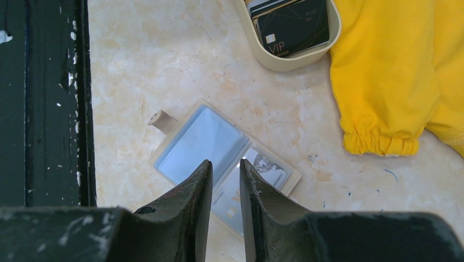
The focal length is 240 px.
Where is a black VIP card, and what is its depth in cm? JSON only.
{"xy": [292, 24], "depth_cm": 27.7}
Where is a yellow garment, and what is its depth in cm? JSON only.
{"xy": [387, 80], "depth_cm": 25.6}
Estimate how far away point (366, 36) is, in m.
0.28
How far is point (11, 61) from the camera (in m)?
0.30
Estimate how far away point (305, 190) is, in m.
0.29
